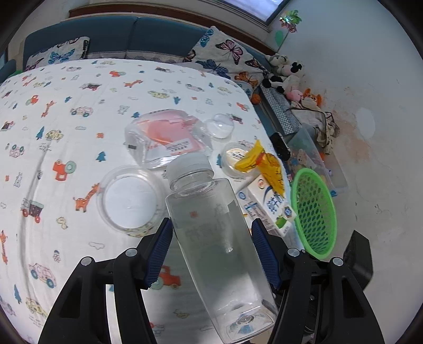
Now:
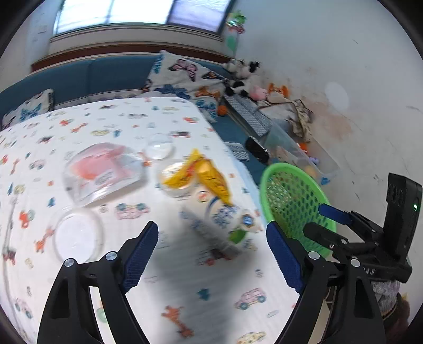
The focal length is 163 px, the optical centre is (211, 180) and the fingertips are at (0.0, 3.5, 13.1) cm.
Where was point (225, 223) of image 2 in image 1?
[274, 210]
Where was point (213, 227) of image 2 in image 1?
[267, 211]
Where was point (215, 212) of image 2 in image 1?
[268, 199]
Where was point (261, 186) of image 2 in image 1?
[293, 184]
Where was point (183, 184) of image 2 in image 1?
[248, 169]
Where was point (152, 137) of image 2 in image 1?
[216, 116]
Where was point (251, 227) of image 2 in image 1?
[289, 218]
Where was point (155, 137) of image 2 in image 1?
[219, 117]
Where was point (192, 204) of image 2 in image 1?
[254, 188]
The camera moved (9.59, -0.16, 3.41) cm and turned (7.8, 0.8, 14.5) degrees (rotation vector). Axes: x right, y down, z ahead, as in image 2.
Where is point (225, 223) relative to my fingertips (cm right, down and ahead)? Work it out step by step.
Same point in image 1: (274, 210)
Lens distortion: too large to triangulate
Estimated depth ≈ 21.3 cm
Right of the camera ≈ 2.0 cm
Down from the camera ≈ 5.8 cm
Offset = (right, down, depth) - fingertips = (2.0, 5.8, 21.3) - (0.0, 3.5, 13.1) = (2.0, 2.3, 8.2) cm
Would closing now pinch that exact spot? no
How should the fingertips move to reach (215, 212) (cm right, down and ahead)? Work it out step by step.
Same point in image 1: (268, 199)
Lens distortion: too large to triangulate
Estimated depth ≈ 21.9 cm
Right of the camera = (x - centre x) * depth / focal length = (215 - 211) * 21.9 / 163 = 0.5 cm
Down from the camera = (y - centre y) * depth / focal length = (212 - 180) * 21.9 / 163 = 4.3 cm
Offset = (right, down, depth) - fingertips = (0.5, 4.3, 21.9) - (0.0, 3.5, 13.1) = (0.5, 0.8, 8.8) cm
Would closing now pinch that exact spot? no
